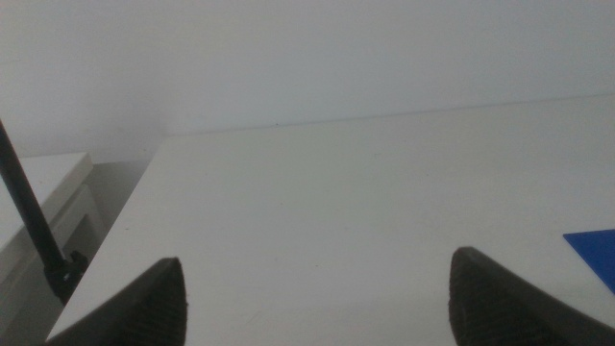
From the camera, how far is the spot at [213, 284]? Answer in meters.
I'd say 0.362 meters.
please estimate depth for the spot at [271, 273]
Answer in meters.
That's 0.367 meters.
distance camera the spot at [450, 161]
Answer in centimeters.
I'd say 50.6 centimeters.
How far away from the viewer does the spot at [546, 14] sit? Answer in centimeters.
57.3 centimeters from the camera.
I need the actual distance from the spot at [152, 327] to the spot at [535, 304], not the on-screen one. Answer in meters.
~0.080 meters
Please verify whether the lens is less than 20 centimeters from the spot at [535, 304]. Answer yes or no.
Yes.
